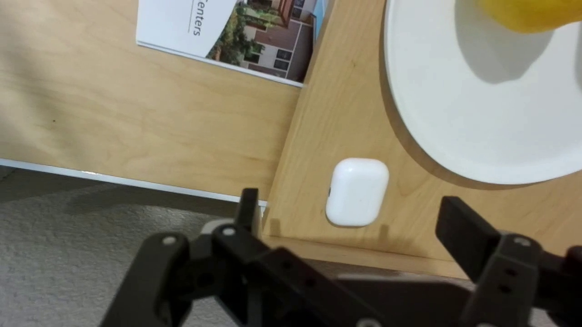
- So how far away from us is the white case at (358,191) in this picture, in cm? No need to be exact. Leave out the unit.
= 26
- Can you tell if the spot at (298,296) is closer to the camera than the spot at (76,17)? Reply YES or NO.
= YES.
- Report the depth value at the spot at (363,195). [cm] No need to be exact. Leave out the unit.
= 26
- What's the z-distance of the spot at (418,91) from the camera, in cm? No need to be exact. Leave out the unit.
= 23
- The spot at (298,296) to the white case at (358,191), how far, in cm? No need to be exact. Leave out the unit.
= 18
